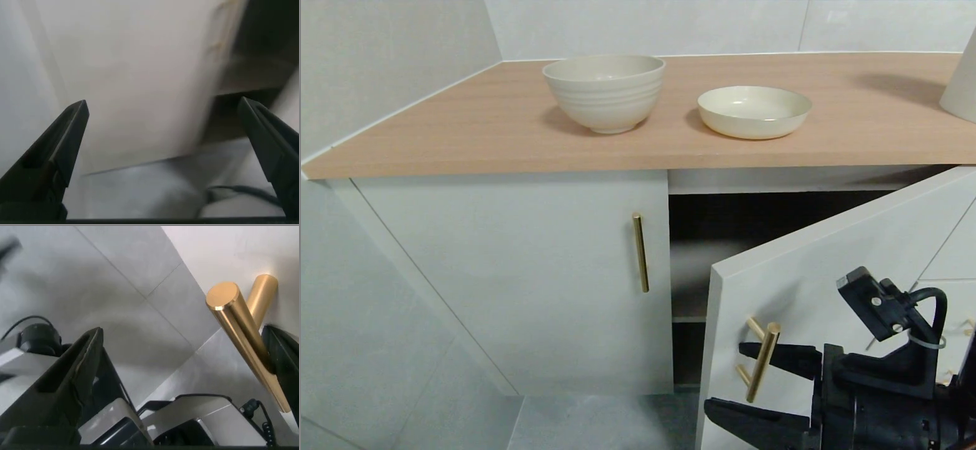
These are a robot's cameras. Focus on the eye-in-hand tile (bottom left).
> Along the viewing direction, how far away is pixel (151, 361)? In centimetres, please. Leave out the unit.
81.8
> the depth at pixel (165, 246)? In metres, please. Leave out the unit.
0.550
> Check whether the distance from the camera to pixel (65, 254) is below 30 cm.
no
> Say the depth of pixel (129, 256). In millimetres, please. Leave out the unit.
543
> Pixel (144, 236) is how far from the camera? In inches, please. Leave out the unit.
20.5
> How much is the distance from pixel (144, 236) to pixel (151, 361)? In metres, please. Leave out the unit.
0.462
